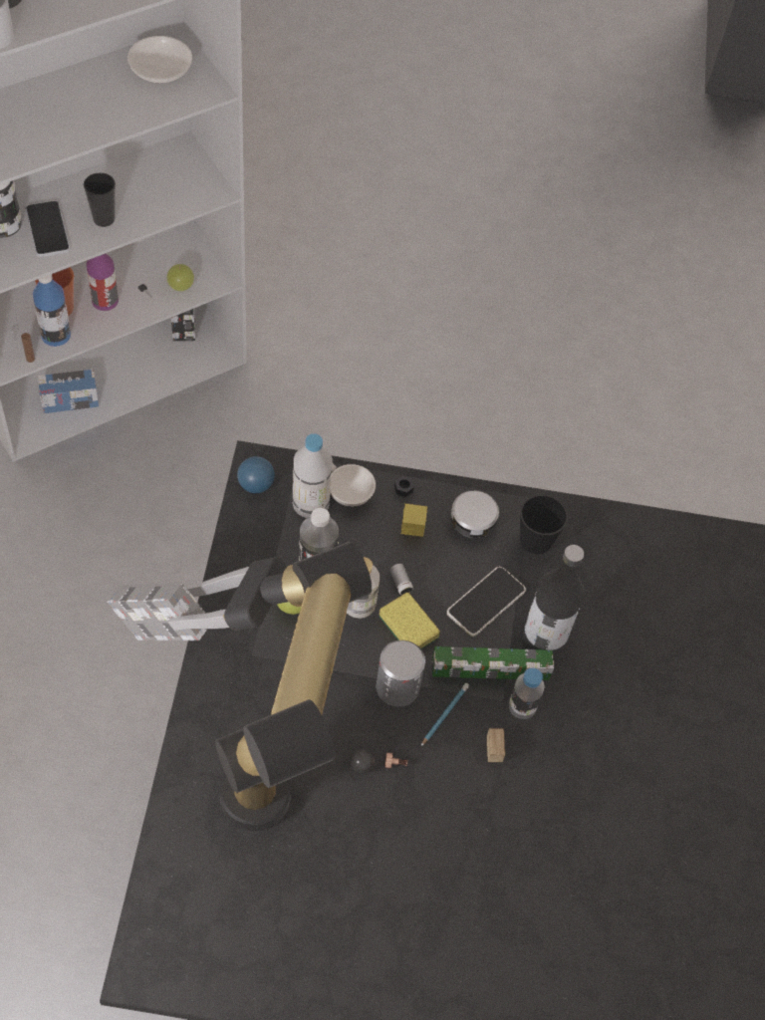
Depth estimate for the bottle at pixel x=527, y=693, please.
(a) 2.37m (b) 1.27m
Answer: (a) 2.37m
Checking: how far is the sponge at pixel x=409, y=622 from my camera right now?
(a) 1.28m (b) 2.49m
Answer: (b) 2.49m
So how far is the sponge at pixel x=409, y=622 from the bottle at pixel x=527, y=693?
(a) 0.80m (b) 0.45m (c) 0.25m
Answer: (c) 0.25m
Can you tell if the point at x=524, y=681 is more than 1m away from the camera?
(a) No (b) Yes
Answer: (b) Yes
For this photo, is the pencil at pixel x=445, y=713 or the point at x=226, y=439 closer to the camera?
(a) the point at x=226, y=439 (b) the pencil at pixel x=445, y=713
Answer: (b) the pencil at pixel x=445, y=713
How far does the camera sit from the point at x=382, y=1013?
(a) 5.14m (b) 2.17m (c) 3.34m (d) 1.41m
Answer: (b) 2.17m
depth of the point at x=366, y=762
(a) 4.36m (b) 2.34m (c) 1.26m (d) 8.11m
Answer: (b) 2.34m
